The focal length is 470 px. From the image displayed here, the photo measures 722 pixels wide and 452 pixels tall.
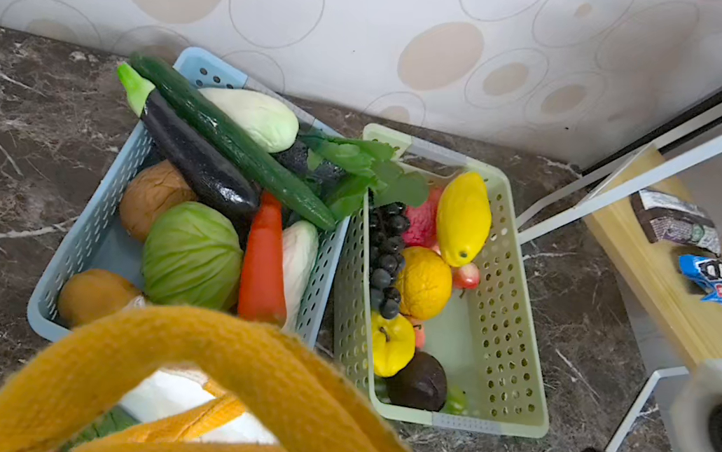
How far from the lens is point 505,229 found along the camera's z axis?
60.7 cm

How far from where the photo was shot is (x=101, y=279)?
1.110ft

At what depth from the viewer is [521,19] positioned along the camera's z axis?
2.004 feet

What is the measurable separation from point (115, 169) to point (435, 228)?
1.133 feet

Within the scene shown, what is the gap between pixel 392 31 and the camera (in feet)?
1.927

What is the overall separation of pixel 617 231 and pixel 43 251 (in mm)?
571

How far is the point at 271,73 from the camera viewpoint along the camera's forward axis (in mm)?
598

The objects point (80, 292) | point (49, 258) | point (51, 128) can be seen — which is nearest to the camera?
point (80, 292)

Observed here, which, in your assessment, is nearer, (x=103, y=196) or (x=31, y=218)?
(x=103, y=196)

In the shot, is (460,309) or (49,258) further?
(460,309)

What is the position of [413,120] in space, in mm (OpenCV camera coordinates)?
(69, -142, 734)

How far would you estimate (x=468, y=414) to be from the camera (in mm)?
553

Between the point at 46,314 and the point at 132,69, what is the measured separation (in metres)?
0.195

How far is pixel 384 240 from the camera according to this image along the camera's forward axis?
0.493 m

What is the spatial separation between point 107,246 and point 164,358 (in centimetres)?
37.6

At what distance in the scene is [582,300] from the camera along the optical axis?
2.480 feet

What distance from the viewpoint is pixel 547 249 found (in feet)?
2.494

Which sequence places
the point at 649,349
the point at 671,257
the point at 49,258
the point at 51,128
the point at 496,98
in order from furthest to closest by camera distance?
the point at 649,349 > the point at 496,98 > the point at 671,257 > the point at 51,128 > the point at 49,258

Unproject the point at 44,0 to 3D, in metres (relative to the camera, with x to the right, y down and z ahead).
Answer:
(-0.324, -0.217, 0.445)

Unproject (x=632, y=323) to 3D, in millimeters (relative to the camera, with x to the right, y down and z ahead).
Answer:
(397, 142, 794)

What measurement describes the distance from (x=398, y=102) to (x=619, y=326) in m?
0.453

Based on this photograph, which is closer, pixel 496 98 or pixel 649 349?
pixel 496 98

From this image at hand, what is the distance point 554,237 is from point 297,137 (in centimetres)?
48.1
